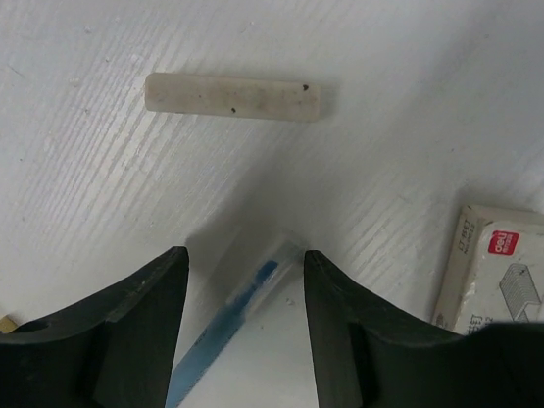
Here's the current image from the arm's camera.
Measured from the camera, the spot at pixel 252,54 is 5.1in away.
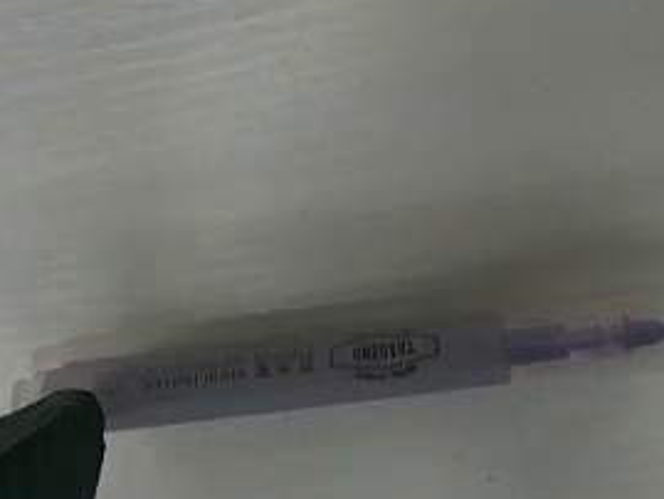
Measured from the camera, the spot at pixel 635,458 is 6.6in away.
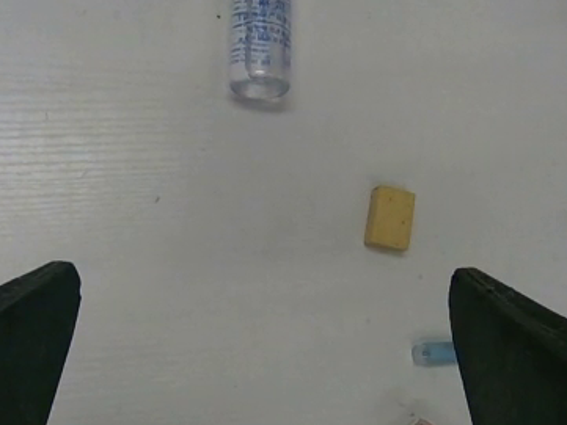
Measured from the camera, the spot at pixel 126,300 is 11.6in away.
